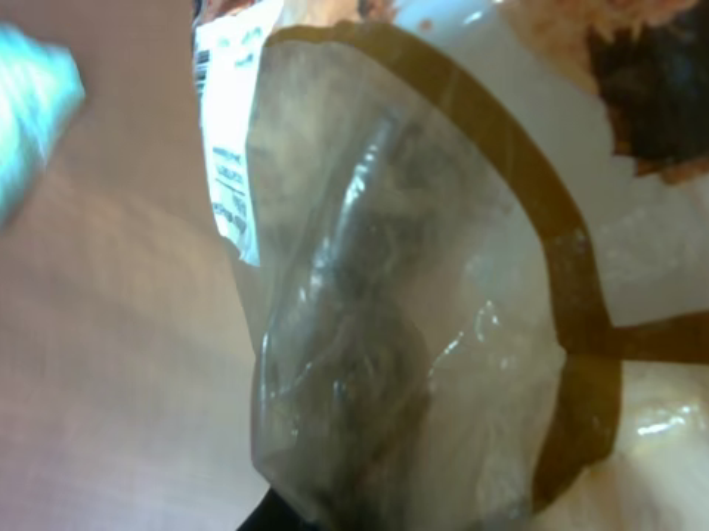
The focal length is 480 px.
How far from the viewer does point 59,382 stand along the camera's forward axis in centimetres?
35.6

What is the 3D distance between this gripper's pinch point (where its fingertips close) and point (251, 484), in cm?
28.7

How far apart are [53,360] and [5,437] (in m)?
0.059

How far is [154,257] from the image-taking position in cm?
36.6

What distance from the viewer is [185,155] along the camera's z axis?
376mm

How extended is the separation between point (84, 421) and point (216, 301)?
121mm

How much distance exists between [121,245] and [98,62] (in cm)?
14.7

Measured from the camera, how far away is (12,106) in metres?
0.383

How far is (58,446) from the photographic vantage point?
1.151 ft

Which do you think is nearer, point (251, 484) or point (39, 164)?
point (251, 484)

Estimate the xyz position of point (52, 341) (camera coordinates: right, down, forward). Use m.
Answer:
(-0.214, 0.054, 0.360)

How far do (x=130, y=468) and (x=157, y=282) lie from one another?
0.131 m

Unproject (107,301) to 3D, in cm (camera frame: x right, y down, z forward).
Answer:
(-17.8, 2.6, 36.3)

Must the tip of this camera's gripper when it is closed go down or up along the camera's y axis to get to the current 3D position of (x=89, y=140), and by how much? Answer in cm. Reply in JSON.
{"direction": "up", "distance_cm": 12.9}

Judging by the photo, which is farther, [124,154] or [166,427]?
[124,154]

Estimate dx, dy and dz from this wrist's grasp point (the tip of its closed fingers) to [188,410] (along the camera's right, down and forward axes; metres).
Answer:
(-0.125, 0.069, 0.256)

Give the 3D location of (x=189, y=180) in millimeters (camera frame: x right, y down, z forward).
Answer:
(-123, -64, 373)

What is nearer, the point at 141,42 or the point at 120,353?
the point at 120,353

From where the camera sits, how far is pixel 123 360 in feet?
1.171

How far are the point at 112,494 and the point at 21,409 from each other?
0.088 meters

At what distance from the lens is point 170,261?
1.198ft

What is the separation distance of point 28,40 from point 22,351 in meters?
0.238

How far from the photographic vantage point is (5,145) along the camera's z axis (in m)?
0.378

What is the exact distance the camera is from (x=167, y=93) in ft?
1.256
